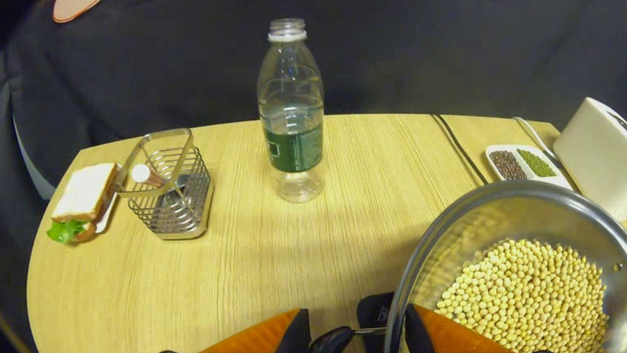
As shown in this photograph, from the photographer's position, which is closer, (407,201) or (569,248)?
(569,248)

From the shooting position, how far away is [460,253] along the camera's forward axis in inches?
6.79

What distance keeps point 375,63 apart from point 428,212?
0.833ft

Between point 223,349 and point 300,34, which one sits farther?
point 300,34

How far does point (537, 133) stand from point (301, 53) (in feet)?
1.96

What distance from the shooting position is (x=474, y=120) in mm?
470

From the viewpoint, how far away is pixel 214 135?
1.382ft

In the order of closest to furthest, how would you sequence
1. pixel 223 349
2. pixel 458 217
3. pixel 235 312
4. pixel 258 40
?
pixel 223 349 < pixel 458 217 < pixel 235 312 < pixel 258 40

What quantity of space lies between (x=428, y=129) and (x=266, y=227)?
33.8 cm

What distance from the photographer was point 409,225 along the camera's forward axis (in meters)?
0.29

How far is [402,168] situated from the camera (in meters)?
0.36

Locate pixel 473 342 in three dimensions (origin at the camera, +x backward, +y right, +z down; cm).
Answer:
(-7.6, 6.5, 8.1)

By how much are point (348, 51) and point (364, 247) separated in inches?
11.60

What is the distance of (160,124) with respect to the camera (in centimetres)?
43.7

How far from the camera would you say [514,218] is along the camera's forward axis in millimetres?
169

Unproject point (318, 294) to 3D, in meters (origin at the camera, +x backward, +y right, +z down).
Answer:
(-0.234, 0.002, 0.130)

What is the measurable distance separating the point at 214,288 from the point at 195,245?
66 millimetres

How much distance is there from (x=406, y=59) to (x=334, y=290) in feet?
1.19

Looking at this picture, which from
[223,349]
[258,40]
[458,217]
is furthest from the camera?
[258,40]

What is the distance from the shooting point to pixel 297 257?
263 mm

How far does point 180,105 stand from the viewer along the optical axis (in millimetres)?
403

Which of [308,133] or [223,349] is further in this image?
[308,133]

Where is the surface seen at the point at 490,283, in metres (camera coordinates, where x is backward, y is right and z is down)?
(-0.160, 0.139, 0.097)
